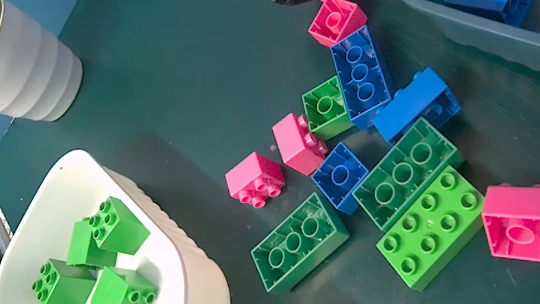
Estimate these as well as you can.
[INFO] the green lego at x=439, y=224 → the small pink lego at x=521, y=218 length: 4.4 centimetres
[INFO] the green lego at x=439, y=224 real-world length: 6.1 centimetres
